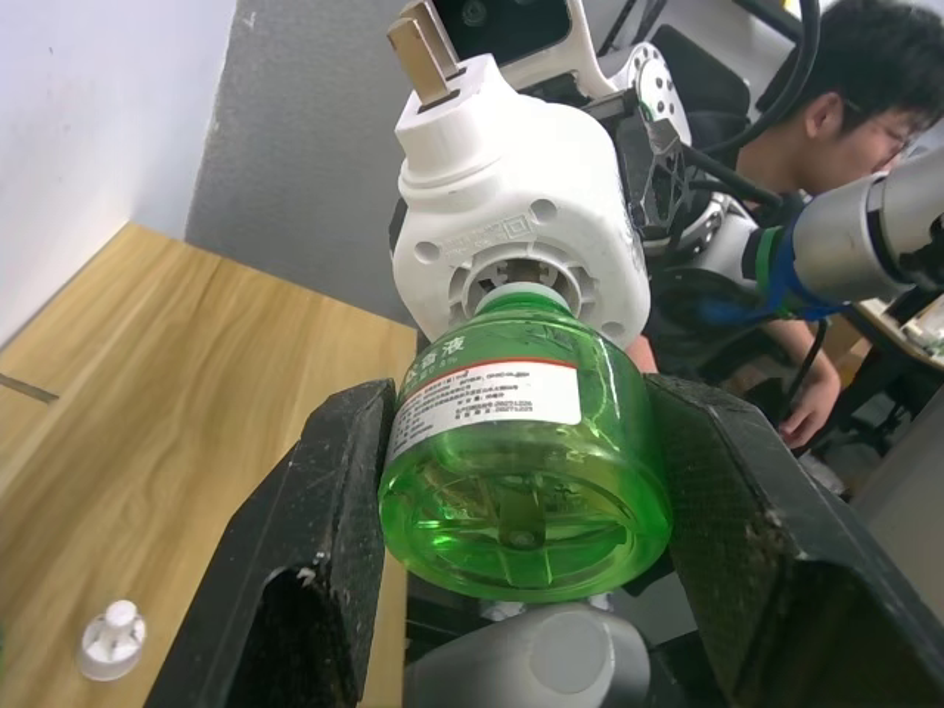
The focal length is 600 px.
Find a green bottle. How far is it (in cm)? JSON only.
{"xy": [522, 493], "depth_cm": 7.9}
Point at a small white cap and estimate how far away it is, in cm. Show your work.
Location: (112, 637)
Endpoints: (91, 622), (134, 664)
Size in the image = √((134 - 91)² + (664 - 622)²) = 60 px
Physical size ≈ 2.8 cm
Distance = focal length · physical size / size in the image = 600 · 2.8 / 60 = 28.0 cm
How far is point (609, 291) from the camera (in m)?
0.12
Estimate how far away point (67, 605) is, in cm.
28.6
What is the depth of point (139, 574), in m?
0.31
